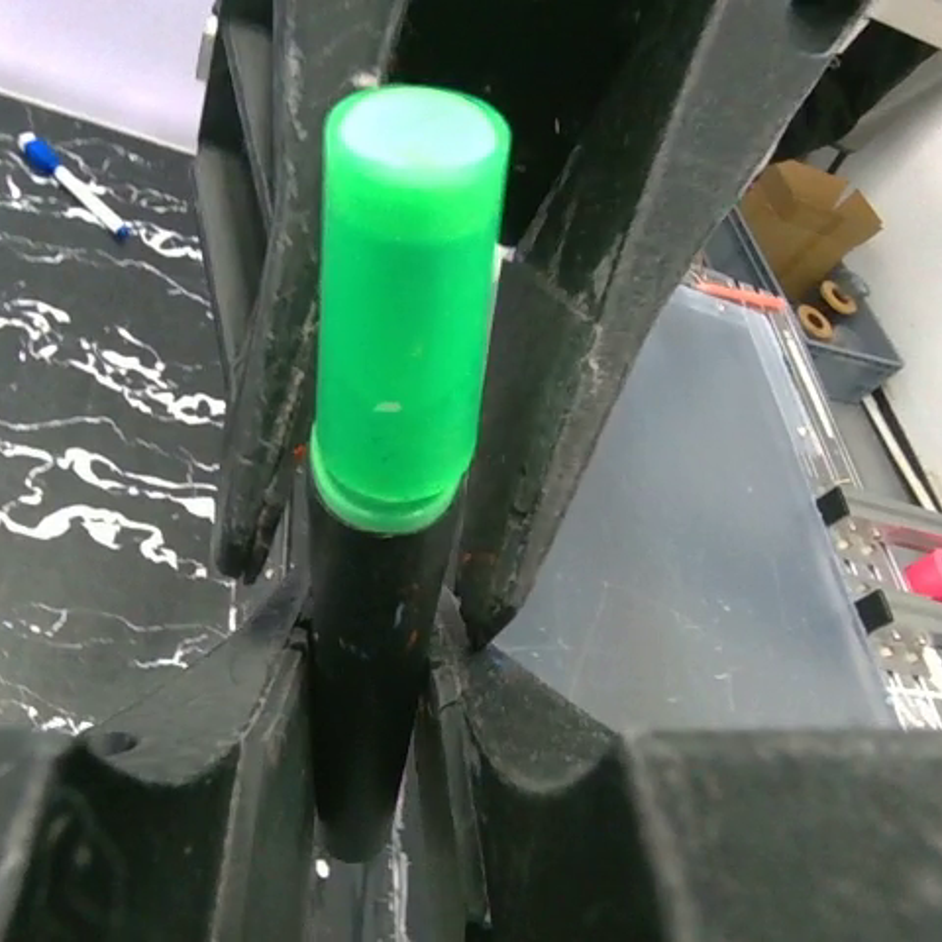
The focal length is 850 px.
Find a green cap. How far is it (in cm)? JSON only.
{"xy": [413, 138], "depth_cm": 6.4}
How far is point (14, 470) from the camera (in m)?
0.488
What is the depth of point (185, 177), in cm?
69.5
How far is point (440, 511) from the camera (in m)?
0.087
